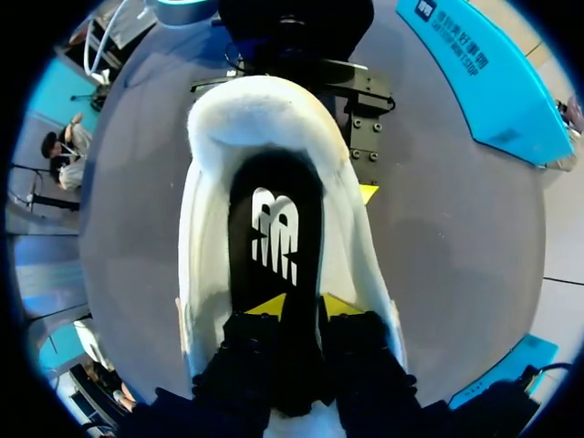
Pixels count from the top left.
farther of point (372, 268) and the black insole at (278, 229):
the black insole at (278, 229)
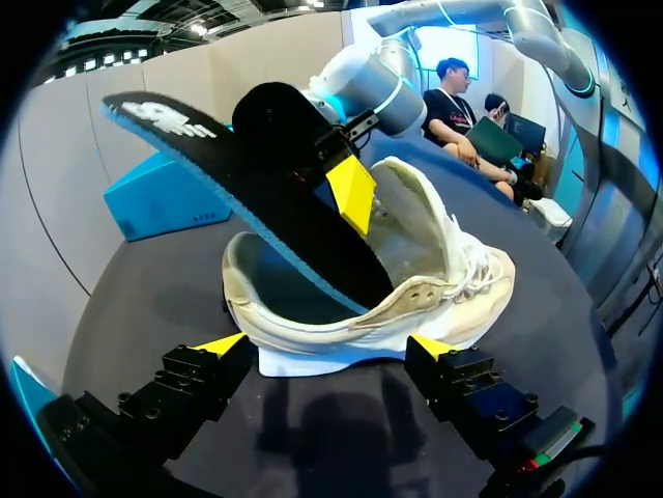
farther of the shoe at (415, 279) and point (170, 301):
point (170, 301)
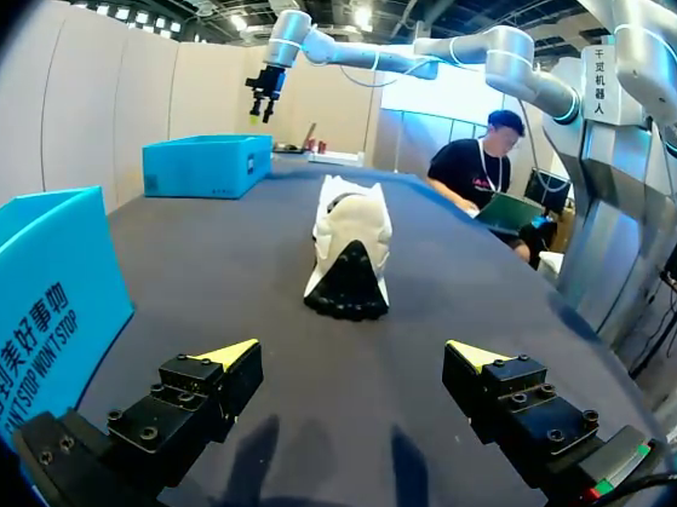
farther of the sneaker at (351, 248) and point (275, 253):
point (275, 253)
